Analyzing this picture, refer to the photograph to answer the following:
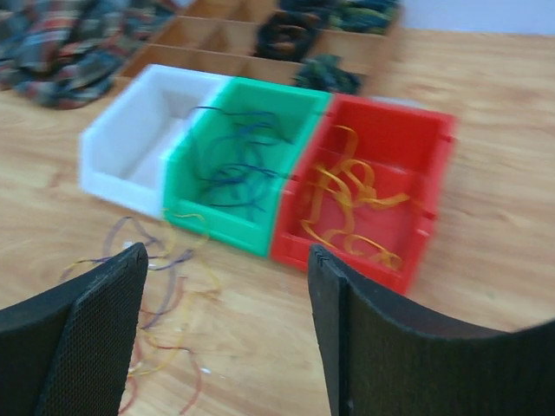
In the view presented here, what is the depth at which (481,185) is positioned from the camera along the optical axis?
0.408 m

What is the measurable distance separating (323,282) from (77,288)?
0.237 ft

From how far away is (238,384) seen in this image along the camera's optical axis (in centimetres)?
30.7

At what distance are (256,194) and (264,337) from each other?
0.521ft

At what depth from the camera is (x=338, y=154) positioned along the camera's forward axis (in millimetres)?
433

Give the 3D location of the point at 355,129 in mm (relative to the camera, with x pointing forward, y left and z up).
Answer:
(409, -83, 84)

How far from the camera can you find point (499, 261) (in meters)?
0.357

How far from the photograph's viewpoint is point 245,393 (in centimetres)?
30.4

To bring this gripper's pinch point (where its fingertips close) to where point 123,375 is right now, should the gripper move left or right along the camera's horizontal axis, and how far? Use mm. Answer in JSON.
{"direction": "left", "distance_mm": 29}

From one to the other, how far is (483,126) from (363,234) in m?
0.212

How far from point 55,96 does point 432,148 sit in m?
0.540

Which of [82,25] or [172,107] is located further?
[82,25]

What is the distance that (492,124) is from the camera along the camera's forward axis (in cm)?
45.9

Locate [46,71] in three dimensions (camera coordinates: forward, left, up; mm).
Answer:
(578, 382, 226)

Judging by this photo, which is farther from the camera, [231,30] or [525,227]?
[231,30]

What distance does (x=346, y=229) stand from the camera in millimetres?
385

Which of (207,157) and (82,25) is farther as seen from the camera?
(82,25)

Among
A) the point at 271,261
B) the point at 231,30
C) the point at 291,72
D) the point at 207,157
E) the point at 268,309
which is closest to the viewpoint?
the point at 268,309

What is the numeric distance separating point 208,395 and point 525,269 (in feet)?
0.973

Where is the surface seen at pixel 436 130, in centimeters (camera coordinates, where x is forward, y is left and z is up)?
(37.1, -15.1, 7.4)

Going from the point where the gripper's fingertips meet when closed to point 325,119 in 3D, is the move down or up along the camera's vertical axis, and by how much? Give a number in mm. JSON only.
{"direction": "up", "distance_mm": 106}

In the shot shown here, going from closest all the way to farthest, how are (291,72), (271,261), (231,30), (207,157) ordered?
(271,261)
(207,157)
(291,72)
(231,30)

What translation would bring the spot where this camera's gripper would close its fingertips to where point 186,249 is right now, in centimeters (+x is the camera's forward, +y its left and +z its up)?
(24.2, 7.8, -2.5)

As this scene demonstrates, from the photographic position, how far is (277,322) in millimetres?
337

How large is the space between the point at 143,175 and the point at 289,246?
22.9 centimetres

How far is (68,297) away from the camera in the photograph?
0.278 ft

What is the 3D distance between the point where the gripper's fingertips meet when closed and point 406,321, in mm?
85
